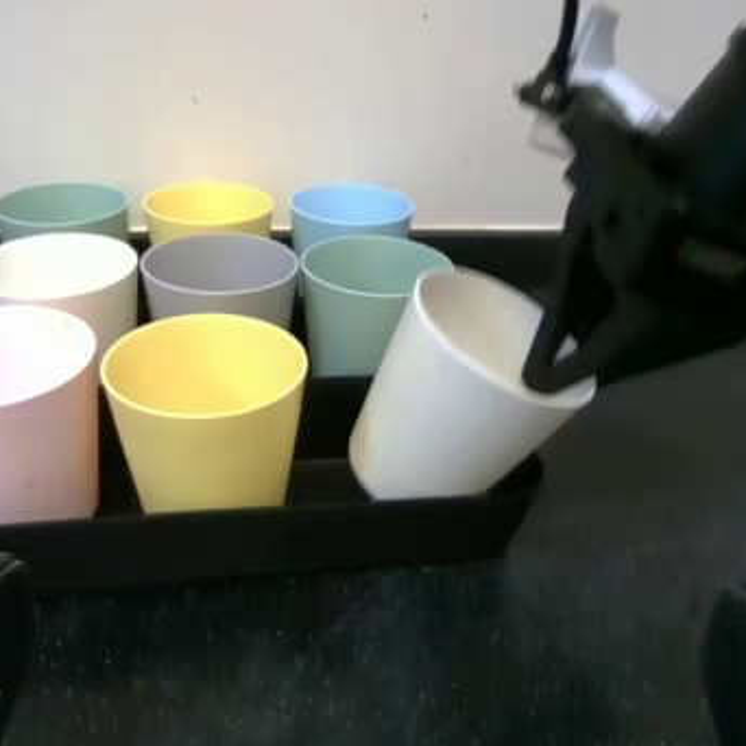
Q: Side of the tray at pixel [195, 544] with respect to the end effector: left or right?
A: Left
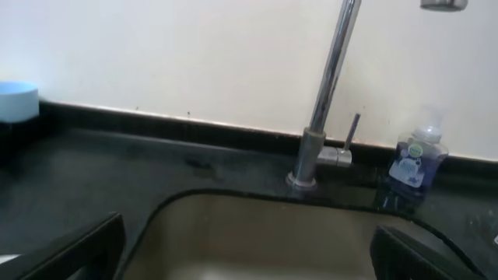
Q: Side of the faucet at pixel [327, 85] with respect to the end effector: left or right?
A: Right
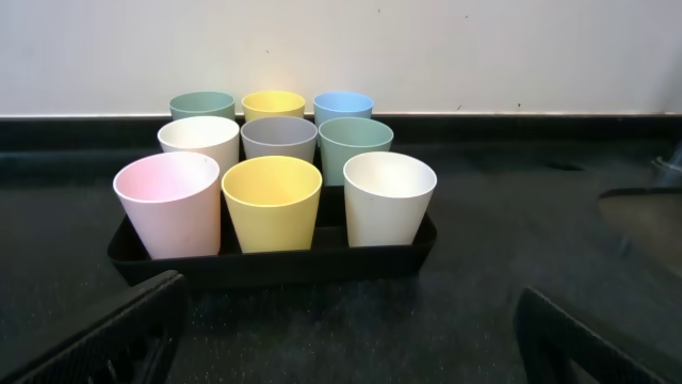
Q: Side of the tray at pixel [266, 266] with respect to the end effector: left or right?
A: Left
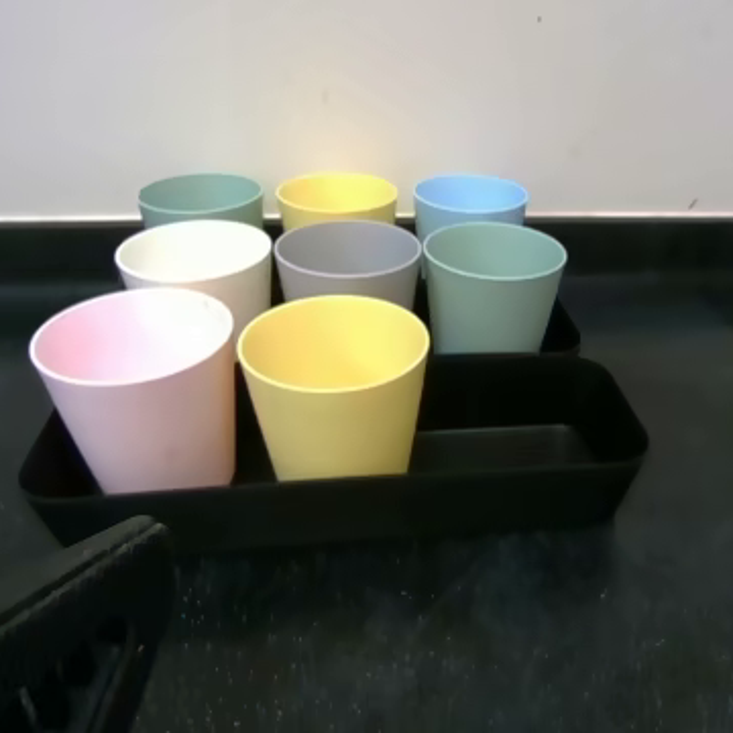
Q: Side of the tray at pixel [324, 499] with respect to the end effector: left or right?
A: Left
